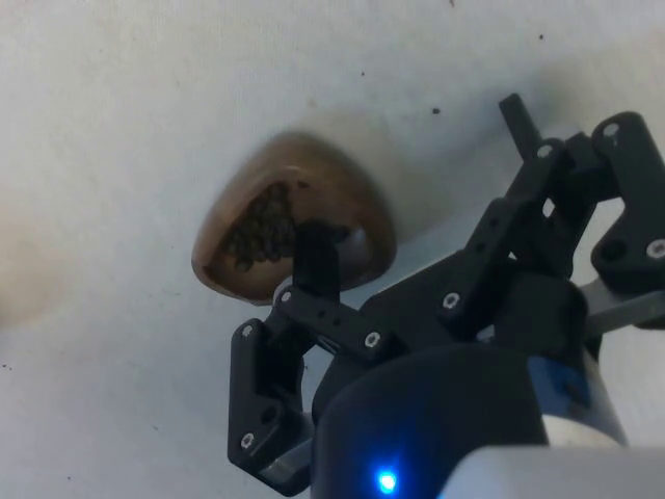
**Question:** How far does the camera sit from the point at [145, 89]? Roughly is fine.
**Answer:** 25 centimeters.

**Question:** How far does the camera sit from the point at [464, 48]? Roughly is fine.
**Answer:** 23 centimeters.

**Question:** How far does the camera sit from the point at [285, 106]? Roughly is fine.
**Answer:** 25 centimeters.

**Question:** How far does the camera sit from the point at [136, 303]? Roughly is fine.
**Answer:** 34 centimeters.

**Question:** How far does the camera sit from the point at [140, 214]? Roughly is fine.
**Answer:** 30 centimeters.

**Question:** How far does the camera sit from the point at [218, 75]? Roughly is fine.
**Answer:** 24 centimeters.

